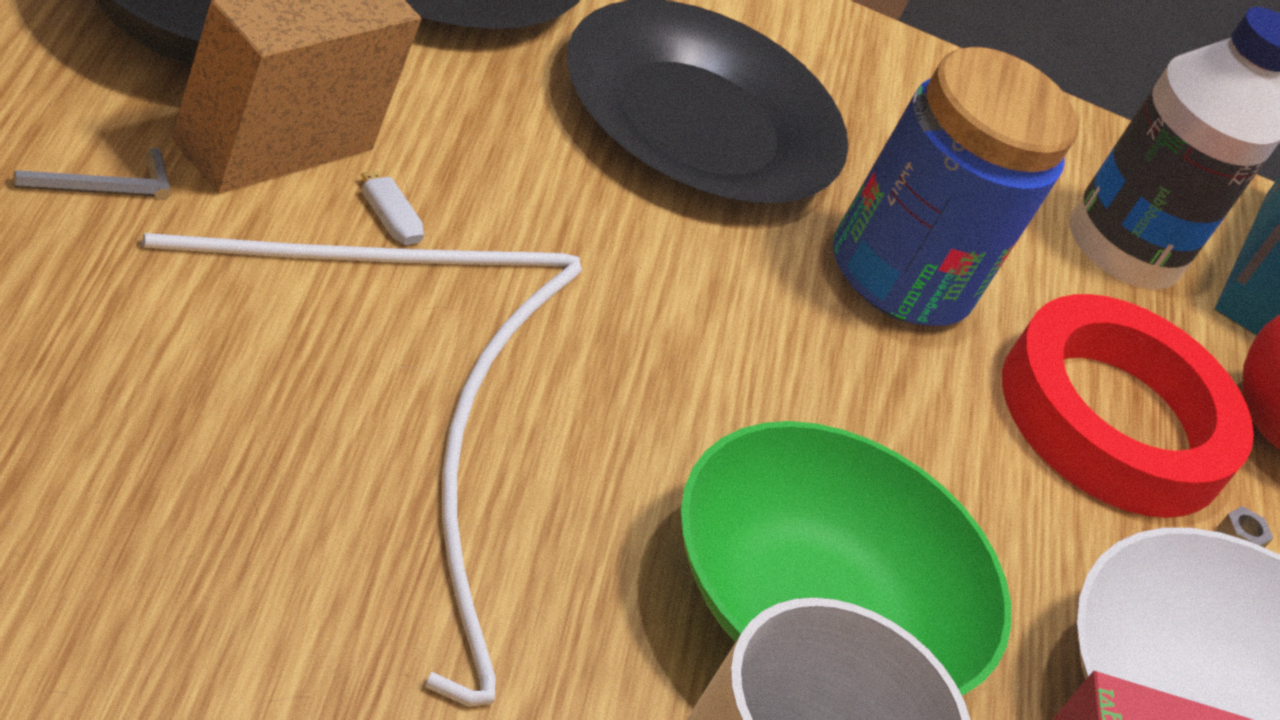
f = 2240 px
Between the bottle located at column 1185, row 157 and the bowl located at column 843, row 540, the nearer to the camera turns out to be the bowl.
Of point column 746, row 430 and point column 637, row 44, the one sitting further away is point column 637, row 44.
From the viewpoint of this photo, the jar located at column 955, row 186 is 940 mm away.
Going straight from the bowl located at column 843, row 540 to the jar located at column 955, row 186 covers 165 mm.
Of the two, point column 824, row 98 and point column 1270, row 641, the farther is point column 824, row 98.
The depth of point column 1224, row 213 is 1062 mm.
